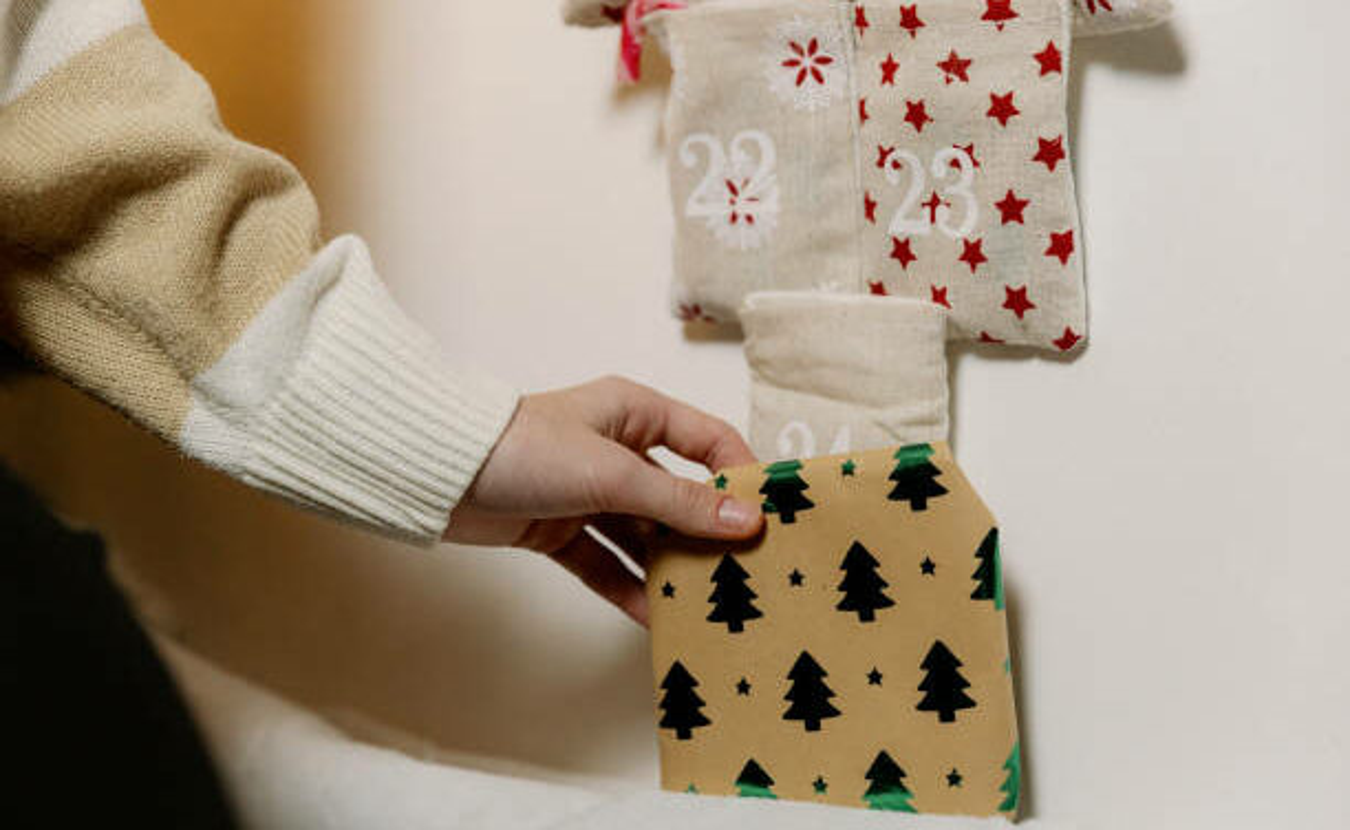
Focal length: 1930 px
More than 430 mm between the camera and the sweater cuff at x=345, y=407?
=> Yes
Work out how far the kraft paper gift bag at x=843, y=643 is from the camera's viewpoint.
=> About 874 mm
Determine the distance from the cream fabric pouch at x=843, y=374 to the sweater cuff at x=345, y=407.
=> About 233 mm
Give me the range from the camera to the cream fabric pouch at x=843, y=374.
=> About 912 mm
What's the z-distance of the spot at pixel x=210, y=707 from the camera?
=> About 1138 mm
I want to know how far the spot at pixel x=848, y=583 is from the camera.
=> About 871 mm
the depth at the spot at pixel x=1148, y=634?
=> About 876 mm
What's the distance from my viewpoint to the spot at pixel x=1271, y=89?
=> About 824 mm
